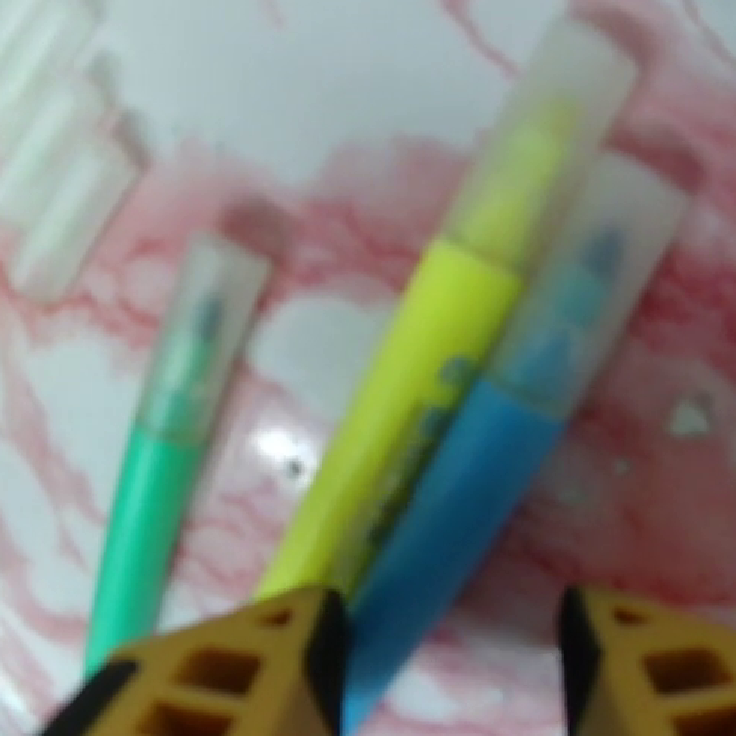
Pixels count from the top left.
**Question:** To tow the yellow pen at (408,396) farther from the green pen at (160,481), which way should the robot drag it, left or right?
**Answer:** right

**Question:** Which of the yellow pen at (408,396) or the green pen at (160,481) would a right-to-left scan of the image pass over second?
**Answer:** the green pen

